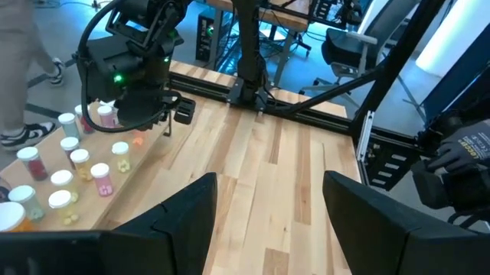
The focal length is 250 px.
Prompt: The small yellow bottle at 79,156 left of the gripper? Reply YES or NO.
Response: YES.

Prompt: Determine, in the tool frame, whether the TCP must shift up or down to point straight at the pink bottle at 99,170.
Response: down

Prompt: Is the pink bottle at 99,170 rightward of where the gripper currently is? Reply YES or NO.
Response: NO.

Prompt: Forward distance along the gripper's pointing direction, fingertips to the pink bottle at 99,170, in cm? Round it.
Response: 26

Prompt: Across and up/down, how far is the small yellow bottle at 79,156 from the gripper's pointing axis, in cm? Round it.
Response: 29 to the left, then 11 down

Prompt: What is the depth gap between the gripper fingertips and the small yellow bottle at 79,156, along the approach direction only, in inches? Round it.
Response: 11

